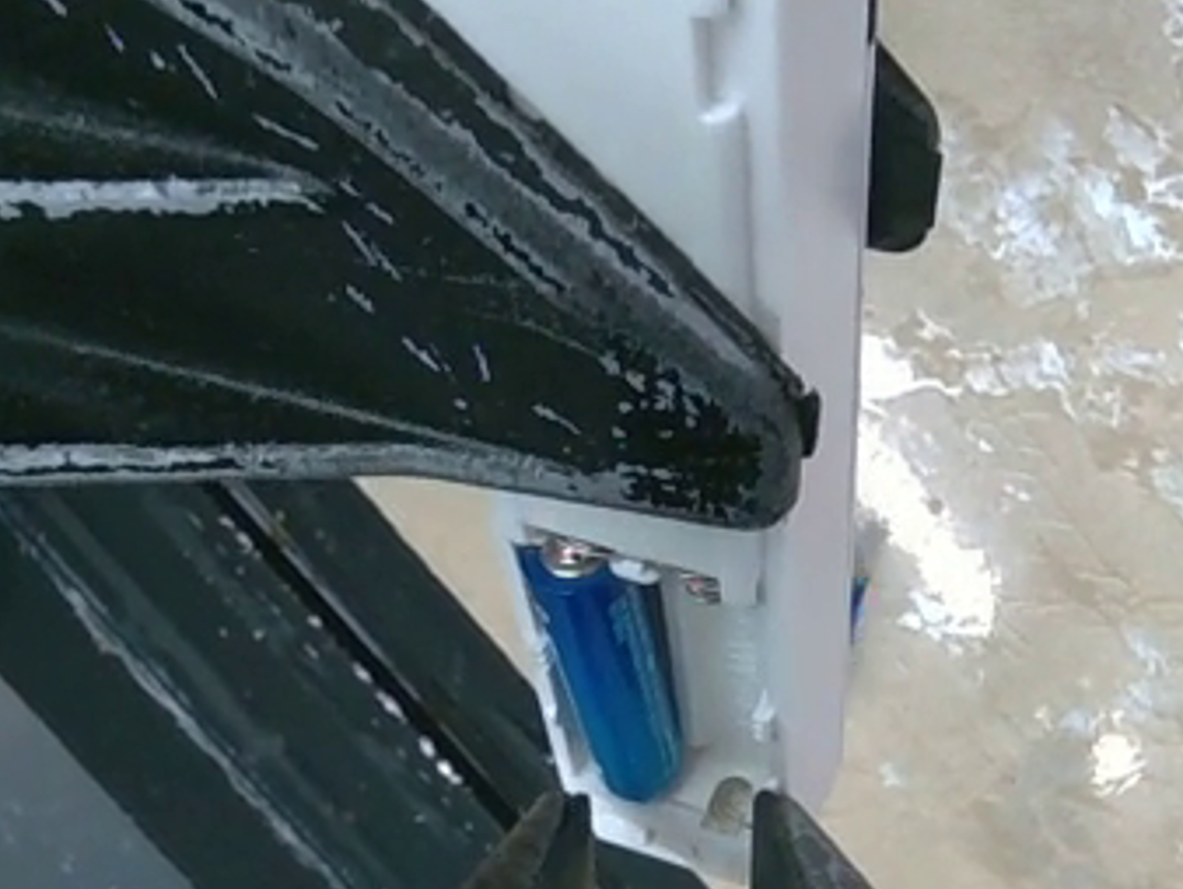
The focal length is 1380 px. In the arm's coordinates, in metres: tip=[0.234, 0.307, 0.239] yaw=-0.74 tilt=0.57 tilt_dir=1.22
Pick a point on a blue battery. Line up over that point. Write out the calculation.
Blue battery: pixel (603, 617)
Where the gripper would land: (685, 792)
Error right in the image: about -0.003 m
Error up in the image: about 0.027 m
Image right, in the arm's axes = (cos(yaw), sin(yaw)) = (cos(-0.74), sin(-0.74)) = (0.738, -0.674)
Image up, in the arm's axes = (-sin(yaw), cos(yaw)) = (0.674, 0.738)
Move = error right * image right + error up * image up = -0.003 * (0.738, -0.674) + 0.027 * (0.674, 0.738) = (0.016, 0.022) m
Goal = tip + move = (0.234, 0.307) + (0.016, 0.022) = (0.250, 0.329) m
Distance to move = sqrt(0.016^2 + 0.022^2) = 0.027 m
Lined up already (within 0.02 m)? 0.027 >= 0.02, so no
